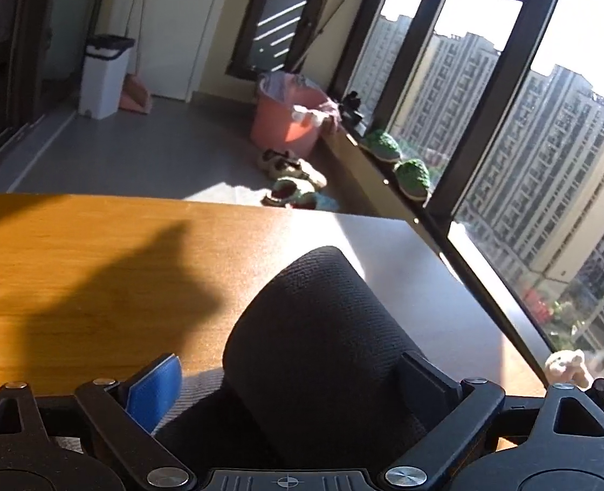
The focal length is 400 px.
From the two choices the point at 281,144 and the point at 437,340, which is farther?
the point at 281,144

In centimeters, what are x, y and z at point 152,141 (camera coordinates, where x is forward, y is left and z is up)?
(173.4, 68.4, 48.6)

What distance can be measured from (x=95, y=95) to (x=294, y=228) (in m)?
1.744

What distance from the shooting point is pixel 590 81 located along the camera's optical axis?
0.933m

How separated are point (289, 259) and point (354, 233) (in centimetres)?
10.9

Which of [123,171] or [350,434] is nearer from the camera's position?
[350,434]

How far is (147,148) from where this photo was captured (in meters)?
1.669

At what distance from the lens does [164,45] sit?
2040 mm

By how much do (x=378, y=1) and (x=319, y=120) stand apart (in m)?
0.982

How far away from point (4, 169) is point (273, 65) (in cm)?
173.9

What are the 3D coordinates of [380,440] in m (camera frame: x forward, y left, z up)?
(0.113, -0.025, -0.060)

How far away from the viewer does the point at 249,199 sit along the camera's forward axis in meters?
1.569

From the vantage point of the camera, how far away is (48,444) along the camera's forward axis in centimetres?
6.0

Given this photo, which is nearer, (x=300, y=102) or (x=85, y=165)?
(x=85, y=165)

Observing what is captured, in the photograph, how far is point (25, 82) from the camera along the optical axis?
3.989ft

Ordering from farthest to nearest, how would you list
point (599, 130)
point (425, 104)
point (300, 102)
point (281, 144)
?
1. point (300, 102)
2. point (281, 144)
3. point (425, 104)
4. point (599, 130)

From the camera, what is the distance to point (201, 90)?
7.649 feet

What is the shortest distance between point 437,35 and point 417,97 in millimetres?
325

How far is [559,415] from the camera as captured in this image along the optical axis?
0.074m

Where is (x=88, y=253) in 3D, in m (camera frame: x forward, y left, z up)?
(0.262, 0.154, -0.005)

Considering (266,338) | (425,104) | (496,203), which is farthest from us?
(425,104)

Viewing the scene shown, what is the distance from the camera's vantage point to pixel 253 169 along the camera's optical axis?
1.804 metres

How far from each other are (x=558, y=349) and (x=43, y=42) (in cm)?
211.6
